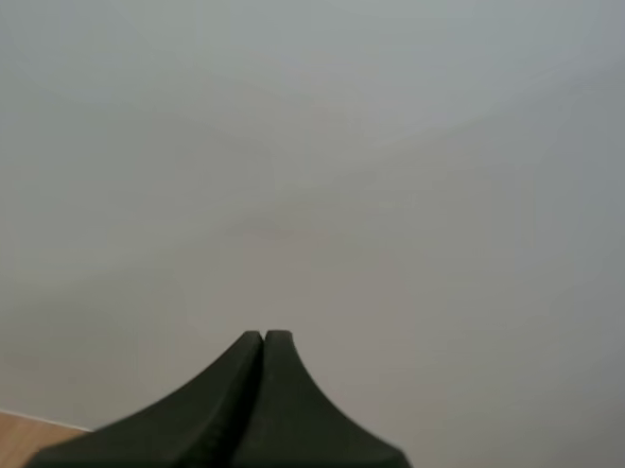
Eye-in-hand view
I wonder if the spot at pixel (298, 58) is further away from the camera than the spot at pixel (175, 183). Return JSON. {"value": false}
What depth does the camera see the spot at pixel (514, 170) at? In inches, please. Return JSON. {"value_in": 10.3}
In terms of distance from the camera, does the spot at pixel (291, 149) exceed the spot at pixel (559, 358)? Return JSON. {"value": false}
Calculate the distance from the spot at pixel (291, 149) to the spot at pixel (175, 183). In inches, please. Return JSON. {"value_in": 3.3}
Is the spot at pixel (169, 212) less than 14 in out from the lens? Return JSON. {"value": true}
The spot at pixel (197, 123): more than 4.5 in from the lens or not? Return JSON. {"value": true}
